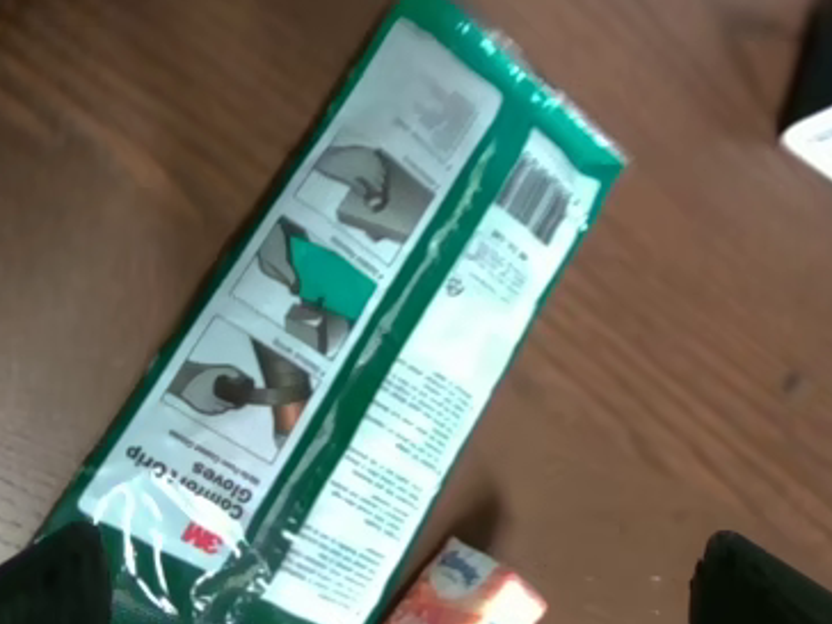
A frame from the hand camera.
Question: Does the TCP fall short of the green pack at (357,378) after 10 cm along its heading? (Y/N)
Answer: Y

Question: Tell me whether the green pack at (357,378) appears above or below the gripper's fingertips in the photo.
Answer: In the photo, the green pack at (357,378) is above the gripper's fingertips.

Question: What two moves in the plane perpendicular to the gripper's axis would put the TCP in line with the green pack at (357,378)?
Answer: Aligning the claw with the green pack at (357,378) in the tool frame takes 20 mm left and 92 mm down.

